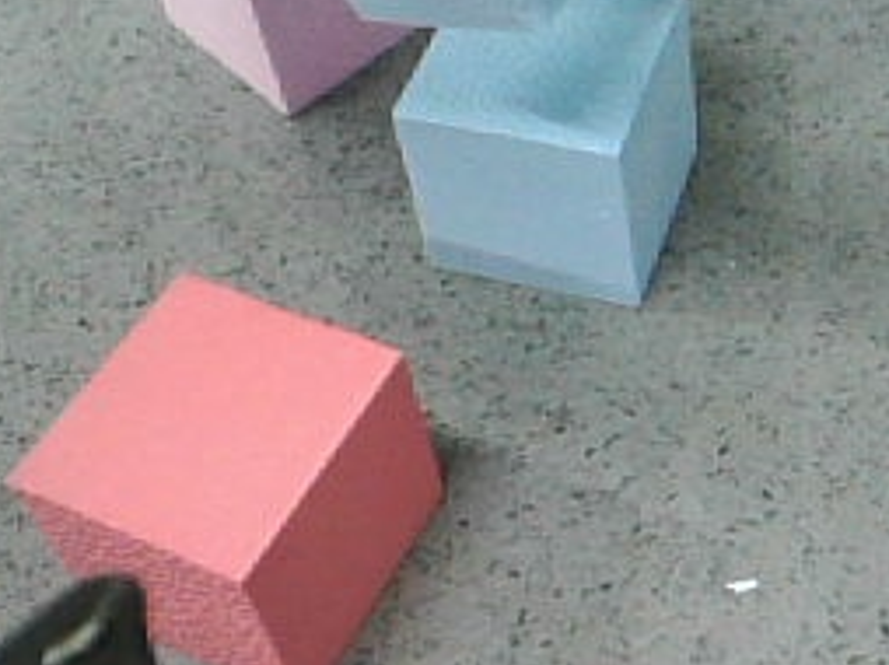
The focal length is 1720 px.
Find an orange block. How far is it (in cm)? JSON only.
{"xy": [239, 463], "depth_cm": 36.1}
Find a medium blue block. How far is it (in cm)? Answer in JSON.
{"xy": [544, 138], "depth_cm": 41.3}
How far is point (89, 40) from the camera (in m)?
0.535
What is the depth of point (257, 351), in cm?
37.9
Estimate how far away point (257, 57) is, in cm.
49.5
